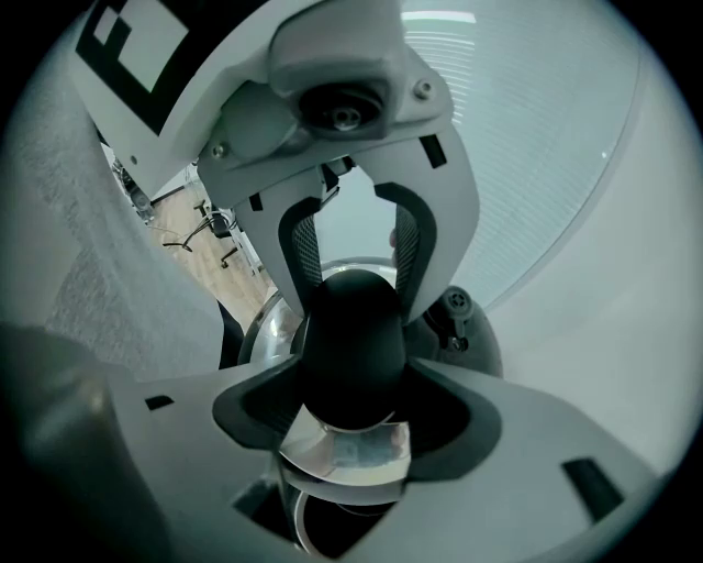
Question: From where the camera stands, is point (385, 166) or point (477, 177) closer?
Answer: Point (385, 166).

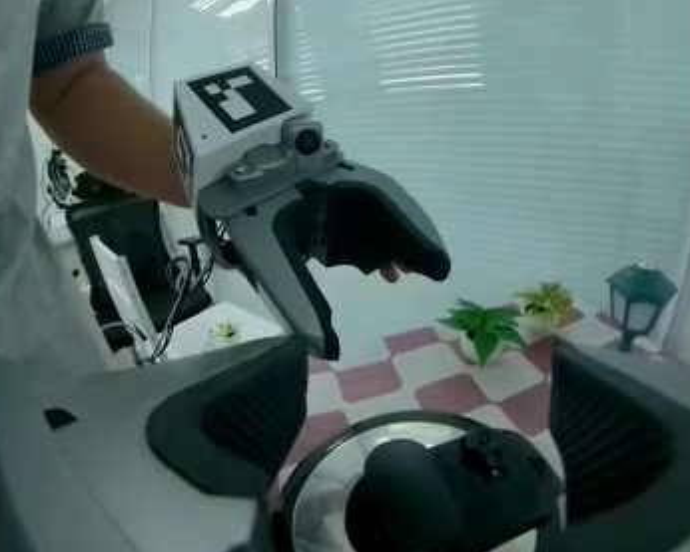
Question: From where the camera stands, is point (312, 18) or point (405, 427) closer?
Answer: Point (405, 427).

